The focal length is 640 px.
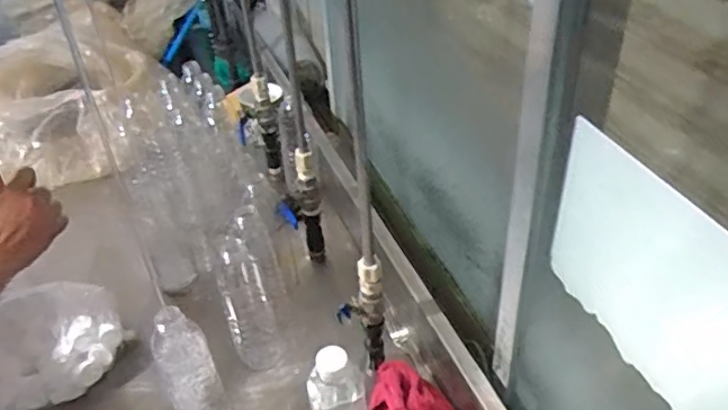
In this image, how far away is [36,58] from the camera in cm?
123.1

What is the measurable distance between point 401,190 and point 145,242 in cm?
45.8

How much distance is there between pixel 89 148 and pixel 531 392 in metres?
0.93

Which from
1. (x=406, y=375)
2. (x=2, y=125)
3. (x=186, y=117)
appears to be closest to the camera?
(x=406, y=375)

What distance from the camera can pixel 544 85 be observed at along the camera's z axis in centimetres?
50.8

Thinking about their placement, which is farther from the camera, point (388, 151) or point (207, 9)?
point (207, 9)

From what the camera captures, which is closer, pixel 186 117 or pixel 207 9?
pixel 186 117

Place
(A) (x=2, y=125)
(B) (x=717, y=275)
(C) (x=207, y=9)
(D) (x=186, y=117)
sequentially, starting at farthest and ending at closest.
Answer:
(C) (x=207, y=9) > (A) (x=2, y=125) > (D) (x=186, y=117) > (B) (x=717, y=275)

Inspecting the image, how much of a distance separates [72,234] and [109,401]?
376 mm

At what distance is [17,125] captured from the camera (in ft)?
3.84

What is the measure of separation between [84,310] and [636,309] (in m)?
0.68

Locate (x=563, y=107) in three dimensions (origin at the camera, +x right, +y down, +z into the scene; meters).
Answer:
(0.162, -0.079, 0.523)

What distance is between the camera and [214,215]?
106.2cm

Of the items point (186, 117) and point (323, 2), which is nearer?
point (186, 117)

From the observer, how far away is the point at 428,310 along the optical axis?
0.81 m

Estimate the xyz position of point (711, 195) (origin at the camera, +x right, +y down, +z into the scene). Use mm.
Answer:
(404, -11, 751)

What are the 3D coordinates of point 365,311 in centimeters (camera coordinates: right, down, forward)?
(0.1, 12.7, 76.7)

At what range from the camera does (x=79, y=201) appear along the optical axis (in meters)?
1.18

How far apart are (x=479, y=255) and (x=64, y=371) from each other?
21.90 inches

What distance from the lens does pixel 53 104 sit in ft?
3.74

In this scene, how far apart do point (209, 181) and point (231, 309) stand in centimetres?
30.7

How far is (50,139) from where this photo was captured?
3.920 ft

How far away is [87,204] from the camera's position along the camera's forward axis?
1.20m
